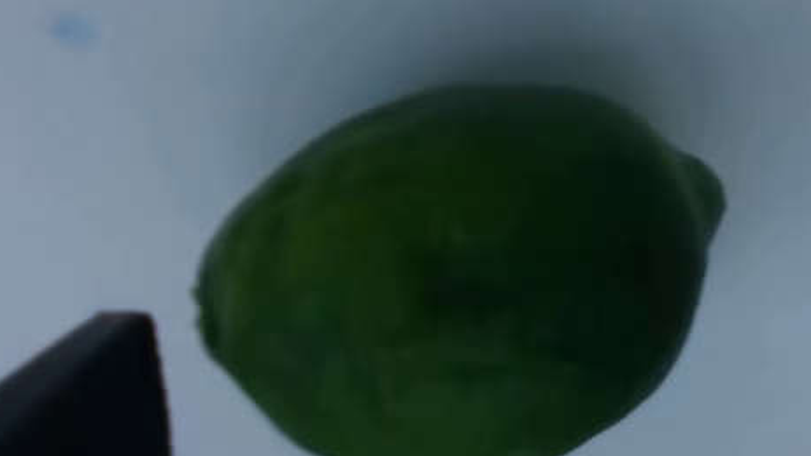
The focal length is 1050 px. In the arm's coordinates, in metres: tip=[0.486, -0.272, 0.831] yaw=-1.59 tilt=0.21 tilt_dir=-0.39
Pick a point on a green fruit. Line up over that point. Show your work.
Green fruit: at (458, 276)
Where the gripper would land: (540, 231)
Error right in the picture: about -0.013 m
Error up in the picture: about -0.005 m
Picture right, in the arm's axes = (cos(yaw), sin(yaw)) = (cos(-1.59), sin(-1.59)) = (-0.019, -1.000)
Picture up, in the arm's axes = (-sin(yaw), cos(yaw)) = (1.000, -0.019)
Move = error right * picture right + error up * picture up = -0.013 * (-0.019, -1.000) + (-0.005) * (1.000, -0.019) = (-0.005, 0.013) m
New position = tip + move = (0.486, -0.272) + (-0.005, 0.013) = (0.481, -0.259) m
Distance to move = sqrt((-0.005)^2 + 0.013^2) = 0.014 m
Lined up before moving (within 0.02 m)? 0.014 < 0.02, so yes
